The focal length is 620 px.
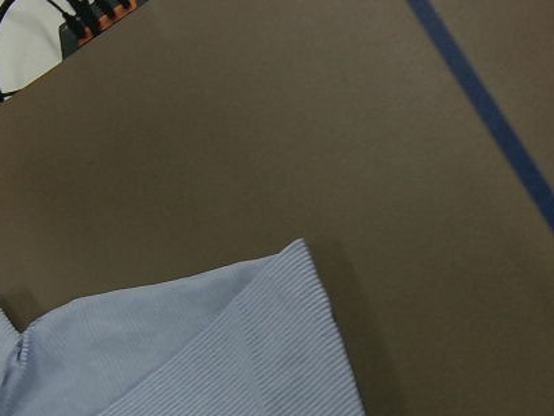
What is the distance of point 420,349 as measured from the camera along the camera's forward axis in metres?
0.309

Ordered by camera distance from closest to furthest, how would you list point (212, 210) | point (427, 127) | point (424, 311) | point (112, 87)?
point (424, 311)
point (427, 127)
point (212, 210)
point (112, 87)

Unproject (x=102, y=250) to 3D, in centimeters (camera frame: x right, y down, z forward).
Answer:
(-10.7, 2.6, 37.9)

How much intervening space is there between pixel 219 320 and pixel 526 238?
0.163 meters

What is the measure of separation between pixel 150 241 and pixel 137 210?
0.022m

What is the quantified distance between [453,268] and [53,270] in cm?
23.9

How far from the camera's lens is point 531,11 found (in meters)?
0.337

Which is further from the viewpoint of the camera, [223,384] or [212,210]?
[212,210]

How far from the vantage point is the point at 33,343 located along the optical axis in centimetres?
36.5

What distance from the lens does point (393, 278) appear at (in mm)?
322

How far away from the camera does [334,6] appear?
0.372m

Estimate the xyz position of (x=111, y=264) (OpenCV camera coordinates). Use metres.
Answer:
(-0.100, 0.034, 0.375)

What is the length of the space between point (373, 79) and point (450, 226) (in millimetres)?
94

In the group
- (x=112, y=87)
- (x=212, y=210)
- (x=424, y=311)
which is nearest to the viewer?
(x=424, y=311)

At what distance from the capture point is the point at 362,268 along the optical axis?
1.078 ft

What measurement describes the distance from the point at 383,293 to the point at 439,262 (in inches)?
1.27

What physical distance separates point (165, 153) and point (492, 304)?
20.5 centimetres

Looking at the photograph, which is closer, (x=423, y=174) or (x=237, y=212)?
(x=423, y=174)

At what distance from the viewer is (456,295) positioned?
31.1 centimetres

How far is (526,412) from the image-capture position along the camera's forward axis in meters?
0.289

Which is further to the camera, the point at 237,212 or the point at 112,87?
the point at 112,87

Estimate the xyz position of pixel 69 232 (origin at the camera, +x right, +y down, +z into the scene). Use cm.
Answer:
(-13.1, 1.6, 38.9)

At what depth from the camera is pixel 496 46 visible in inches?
13.29
